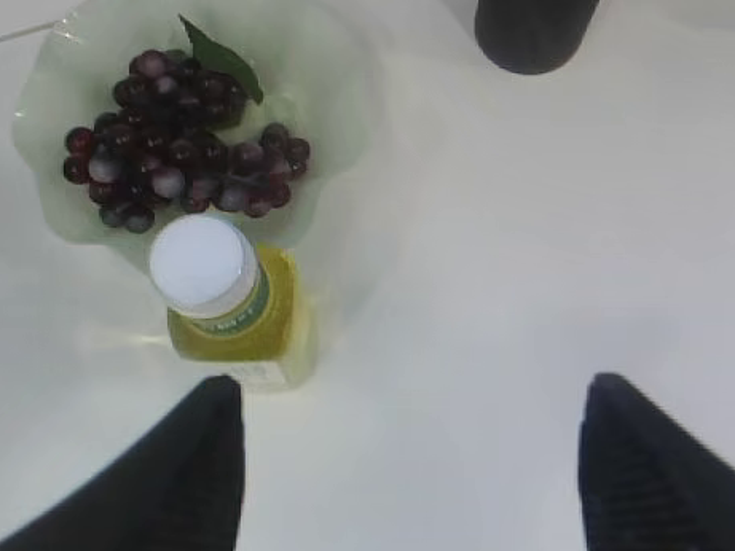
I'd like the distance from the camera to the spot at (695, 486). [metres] Depth: 0.086 m.
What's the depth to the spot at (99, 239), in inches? Roughly 19.0 in from the viewpoint.
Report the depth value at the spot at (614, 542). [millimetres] About 106 mm from the camera.
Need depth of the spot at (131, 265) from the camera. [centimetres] Maybe 52.0 cm.
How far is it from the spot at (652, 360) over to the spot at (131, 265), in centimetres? Somewhere around 34.2 cm.
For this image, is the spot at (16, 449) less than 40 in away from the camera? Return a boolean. True
